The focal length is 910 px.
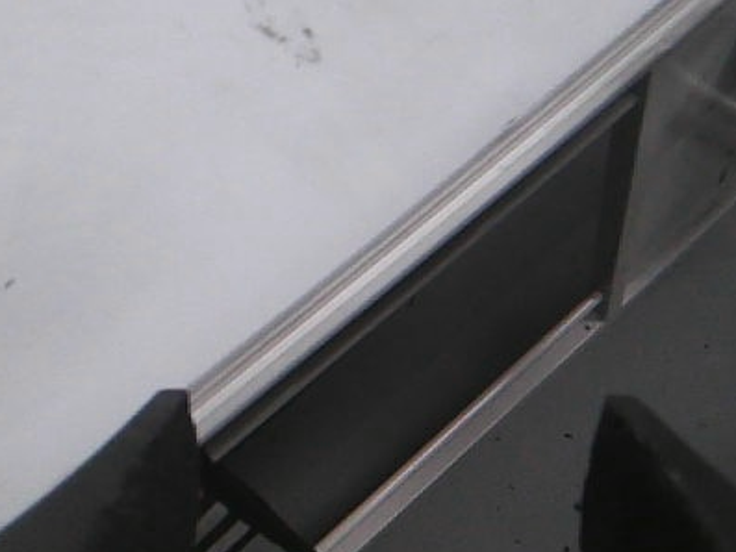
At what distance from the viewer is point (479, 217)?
35.3cm

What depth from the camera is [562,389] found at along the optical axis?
1.198 m

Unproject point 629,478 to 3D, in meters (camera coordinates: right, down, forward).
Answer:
(0.028, 0.021, 0.099)

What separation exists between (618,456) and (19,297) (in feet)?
0.721

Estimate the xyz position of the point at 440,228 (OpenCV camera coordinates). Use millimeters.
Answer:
(27, -18, 337)

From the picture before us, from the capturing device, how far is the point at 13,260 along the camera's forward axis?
0.273m

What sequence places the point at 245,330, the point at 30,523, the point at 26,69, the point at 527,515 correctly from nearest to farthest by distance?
the point at 30,523 → the point at 26,69 → the point at 245,330 → the point at 527,515

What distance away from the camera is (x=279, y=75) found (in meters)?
0.293

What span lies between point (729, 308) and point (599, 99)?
950mm

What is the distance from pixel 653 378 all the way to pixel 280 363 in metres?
0.956

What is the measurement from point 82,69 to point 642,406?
0.206 m

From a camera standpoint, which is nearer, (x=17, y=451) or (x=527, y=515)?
(x=17, y=451)

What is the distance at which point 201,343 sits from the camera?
313 millimetres

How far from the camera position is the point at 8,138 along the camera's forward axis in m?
0.260

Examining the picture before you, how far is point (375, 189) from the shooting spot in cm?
32.5

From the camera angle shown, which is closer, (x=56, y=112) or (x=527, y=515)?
(x=56, y=112)

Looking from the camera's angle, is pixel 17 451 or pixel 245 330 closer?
pixel 17 451

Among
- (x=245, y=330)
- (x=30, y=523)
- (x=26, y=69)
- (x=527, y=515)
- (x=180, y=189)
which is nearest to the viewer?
(x=30, y=523)

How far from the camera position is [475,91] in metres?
0.330

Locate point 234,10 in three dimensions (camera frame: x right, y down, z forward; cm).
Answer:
(-4.1, -8.2, 27.9)

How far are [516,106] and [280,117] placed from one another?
3.80 inches

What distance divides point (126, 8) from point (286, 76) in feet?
0.179

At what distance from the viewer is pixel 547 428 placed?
118.1 cm
